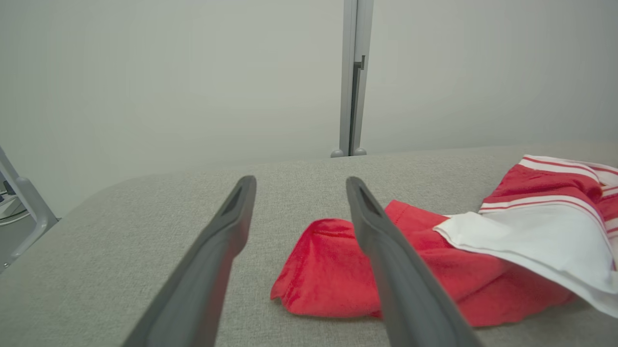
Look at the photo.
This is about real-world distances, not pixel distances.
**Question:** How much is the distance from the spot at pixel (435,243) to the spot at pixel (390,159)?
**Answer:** 23.9 centimetres

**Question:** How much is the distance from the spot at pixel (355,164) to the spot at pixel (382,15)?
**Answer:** 39.7 centimetres

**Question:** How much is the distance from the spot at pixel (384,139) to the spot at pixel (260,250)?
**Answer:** 57.5 centimetres

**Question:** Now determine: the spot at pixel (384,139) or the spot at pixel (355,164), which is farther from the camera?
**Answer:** the spot at pixel (384,139)

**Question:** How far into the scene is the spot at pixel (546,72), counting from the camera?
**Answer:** 63.7 centimetres

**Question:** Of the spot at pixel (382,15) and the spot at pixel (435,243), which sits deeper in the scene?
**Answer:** the spot at pixel (382,15)

